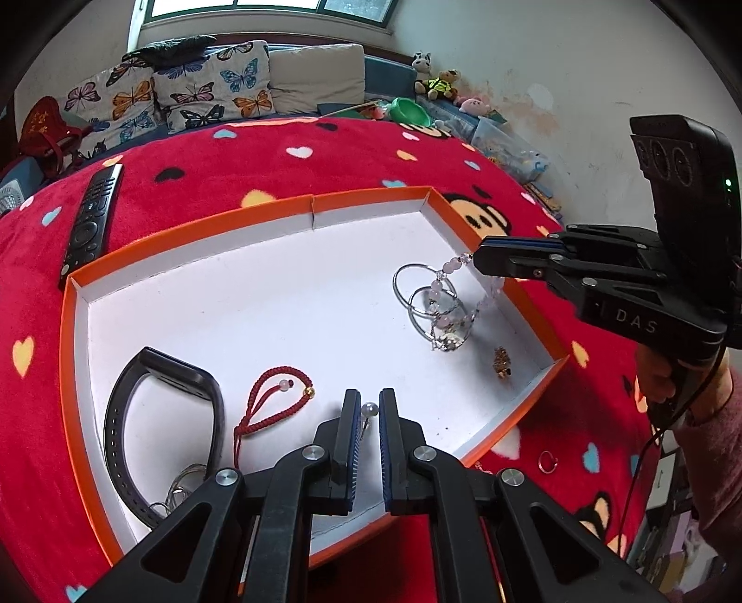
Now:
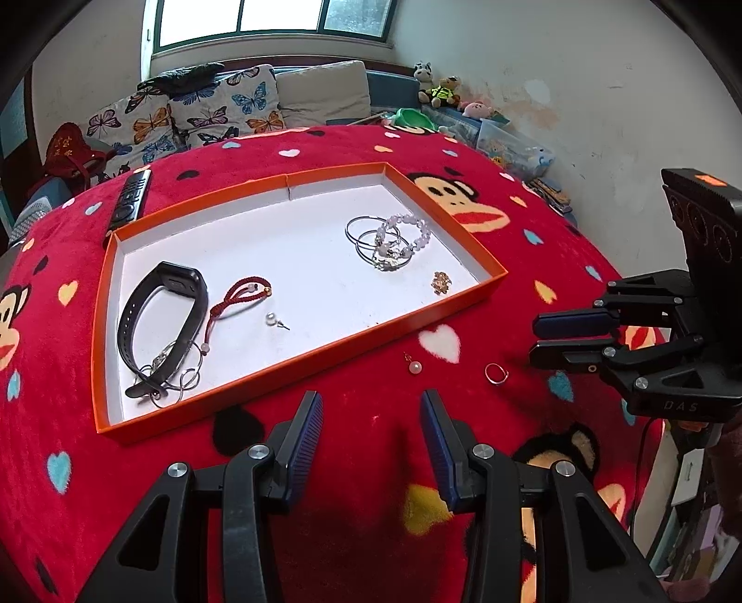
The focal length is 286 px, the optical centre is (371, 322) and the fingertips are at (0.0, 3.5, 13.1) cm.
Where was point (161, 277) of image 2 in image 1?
[148, 369]
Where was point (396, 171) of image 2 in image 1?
[441, 198]
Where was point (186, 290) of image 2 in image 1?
[190, 390]
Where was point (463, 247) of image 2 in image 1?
[520, 313]
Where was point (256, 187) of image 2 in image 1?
[272, 210]
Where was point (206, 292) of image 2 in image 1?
[222, 404]
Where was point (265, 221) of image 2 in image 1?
[285, 262]
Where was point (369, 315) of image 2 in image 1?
[437, 419]
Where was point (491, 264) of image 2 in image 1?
[551, 340]
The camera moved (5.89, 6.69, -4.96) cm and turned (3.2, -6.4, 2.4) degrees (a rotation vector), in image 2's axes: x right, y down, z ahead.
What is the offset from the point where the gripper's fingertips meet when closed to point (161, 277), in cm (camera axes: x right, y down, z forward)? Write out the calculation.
Same point in image 1: (148, 369)
Lens distortion: too large to triangulate
Depth by eye ≈ 16.6 cm
Right of the camera ≈ -15.4 cm
Down from the camera ≈ -3.3 cm
From the fingertips = (right, down, depth) − fingertips = (-15.4, -3.3, 16.6) − (0.0, 3.5, 13.1) = (-15.4, -6.8, 3.5) cm
Would the fingertips close on that exact spot? no
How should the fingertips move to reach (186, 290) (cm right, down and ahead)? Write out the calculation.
Same point in image 1: (190, 390)
Lens distortion: too large to triangulate
Depth by eye ≈ 17.2 cm
Right of the camera ≈ -13.2 cm
Down from the camera ≈ -2.3 cm
From the fingertips = (right, down, depth) − fingertips = (-13.2, -2.3, 17.2) − (0.0, 3.5, 13.1) = (-13.2, -5.8, 4.1) cm
Would the fingertips close on that exact spot? no
